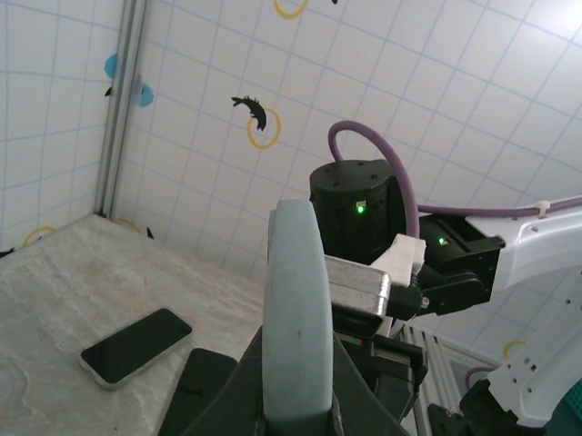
Measure how far the point at (330,85) and the point at (244,160) are from each other. Report lengths in cm. Tell me briefly.
=> I get 22.4 cm.
Measure how far the point at (490,420) and the point at (76,78) are from each other. Report lengths in cm. Tell me briefly.
=> I get 80.8 cm.
Measure how far the point at (184,206) and the point at (115,200) are from each other. Report lengths in cm. Tell me briefly.
=> I get 16.6 cm.
Is the point at (184,206) or the point at (76,78) the nearer one? Tell me briefly.
=> The point at (76,78) is in front.
Which one is closer up, the point at (490,420) or the point at (330,85)? Tell me briefly.
=> I'd say the point at (490,420).
How far away does the point at (55,214) sit from the point where this was shot (cm)? Tell me briefly.
=> Depth: 67.9 cm.
